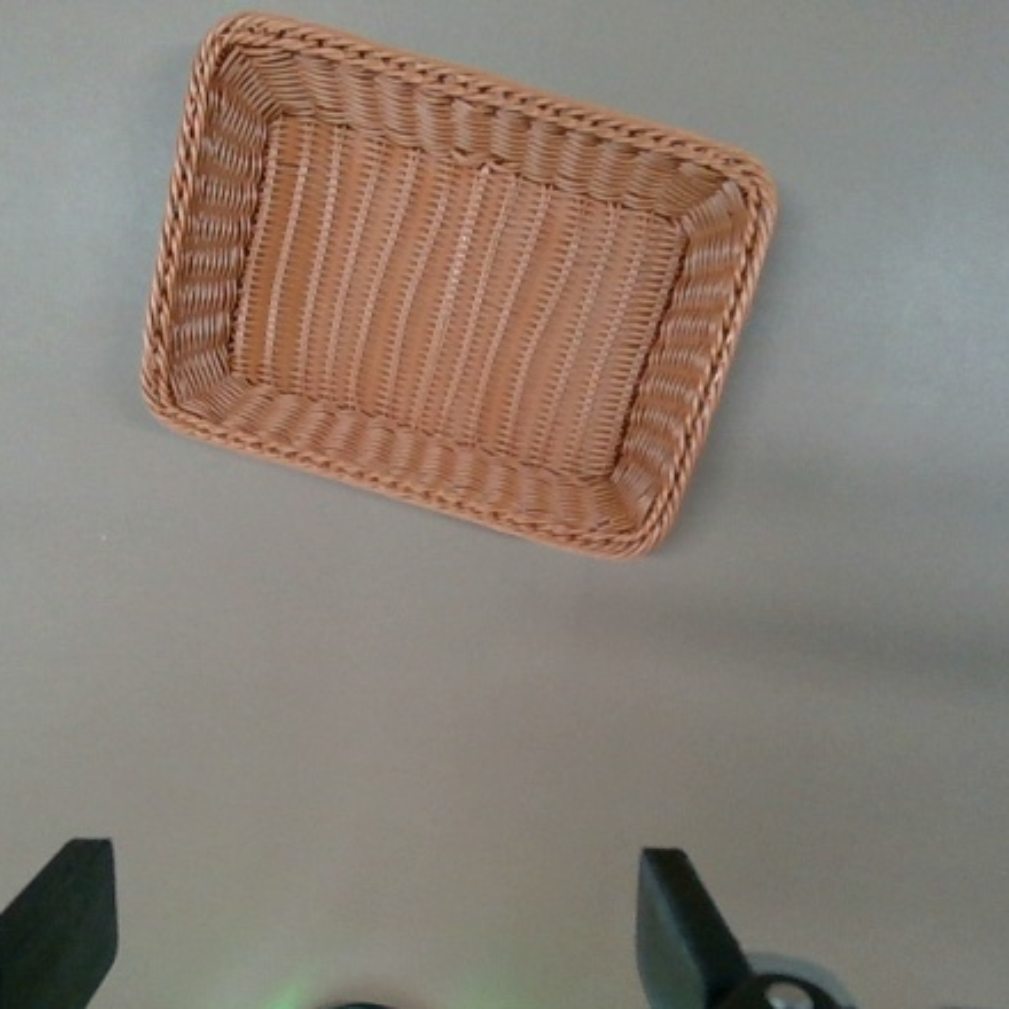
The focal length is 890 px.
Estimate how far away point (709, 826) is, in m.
0.66
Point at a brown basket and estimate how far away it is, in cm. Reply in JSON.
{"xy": [450, 287], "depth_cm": 57.9}
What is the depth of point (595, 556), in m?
0.56
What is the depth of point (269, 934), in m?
0.72
